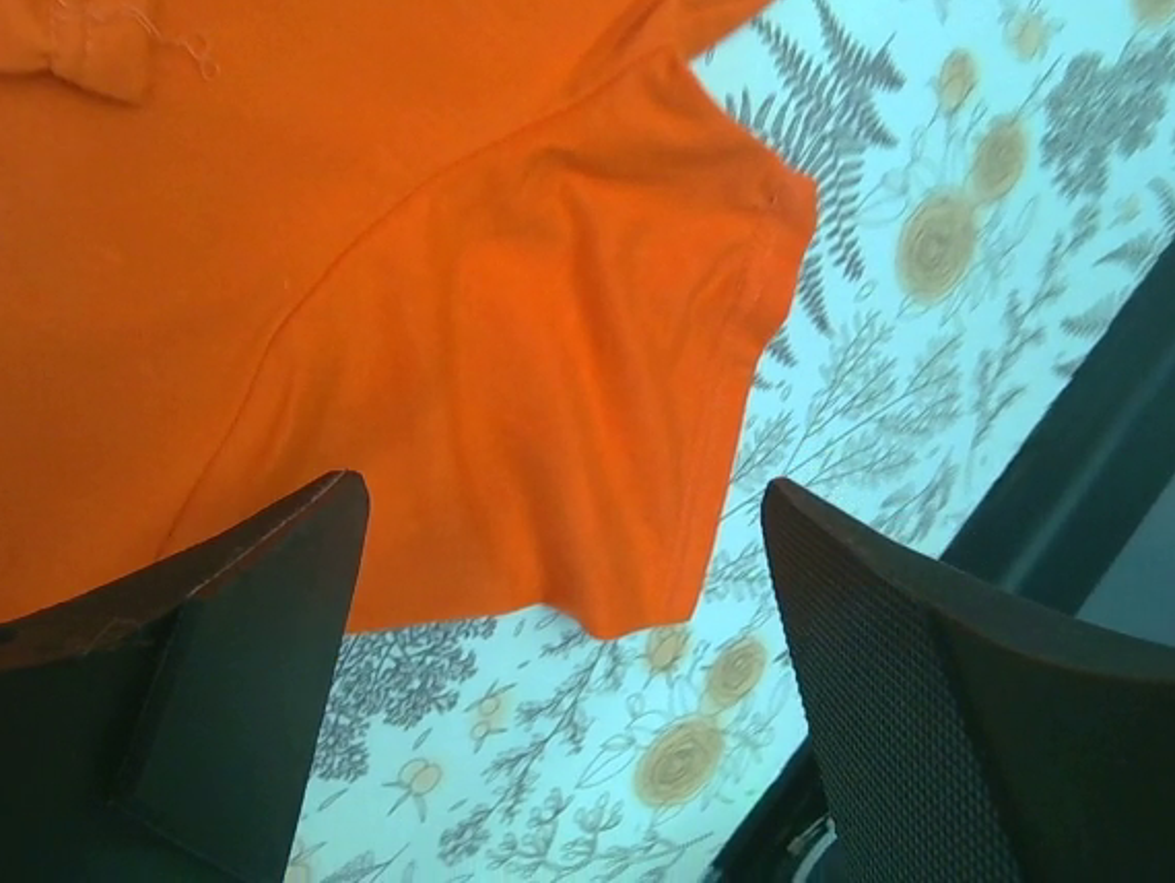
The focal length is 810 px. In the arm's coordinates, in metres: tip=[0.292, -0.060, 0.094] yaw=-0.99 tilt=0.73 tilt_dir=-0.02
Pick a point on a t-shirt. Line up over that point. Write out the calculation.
T-shirt: pixel (314, 182)
Spot straight below the gripper: (429, 387)
Gap right in the image ~ -0.026 m
Gap up in the image ~ 0.053 m
Image right, in the arm's axes = (cos(yaw), sin(yaw)) = (cos(-0.99), sin(-0.99)) = (0.549, -0.836)
Image up, in the arm's axes = (-sin(yaw), cos(yaw)) = (0.836, 0.549)
Move = gap right * image right + gap up * image up = -0.026 * (0.549, -0.836) + 0.053 * (0.836, 0.549) = (0.030, 0.051) m
Target = tip + move = (0.292, -0.060) + (0.030, 0.051) = (0.322, -0.009) m
Length of the move = sqrt(0.030**2 + 0.051**2) = 0.059 m
Already lined up (within 0.02 m)? 0.059 >= 0.02, so no
